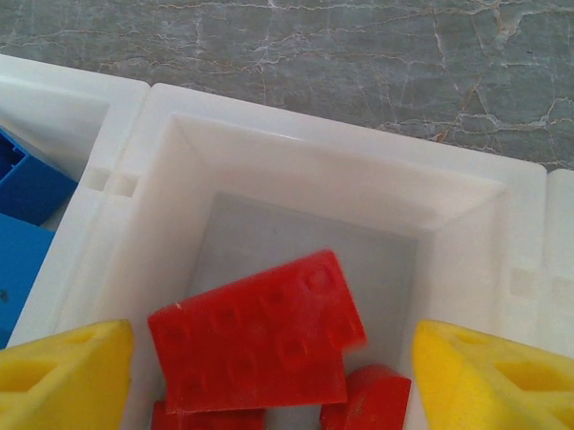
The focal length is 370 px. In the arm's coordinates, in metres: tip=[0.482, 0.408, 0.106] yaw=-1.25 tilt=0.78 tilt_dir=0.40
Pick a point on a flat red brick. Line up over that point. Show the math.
Flat red brick: pixel (255, 330)
Where the gripper would land: (278, 336)
Error right in the image ≈ -0.007 m
Error up in the image ≈ 0.001 m
Image right, in the arm's axes = (cos(yaw), sin(yaw)) = (cos(-1.25), sin(-1.25)) = (0.315, -0.949)
Image up, in the arm's axes = (-sin(yaw), cos(yaw)) = (0.949, 0.315)
Move = error right * image right + error up * image up = -0.007 * (0.315, -0.949) + 0.001 * (0.949, 0.315) = (-0.001, 0.007) m
Target = tip + move = (0.482, 0.408) + (-0.001, 0.007) = (0.481, 0.415) m
Length of the move = sqrt((-0.001)^2 + 0.007^2) = 0.007 m
Lined up before the move (within 0.02 m)? 0.007 < 0.02, so yes
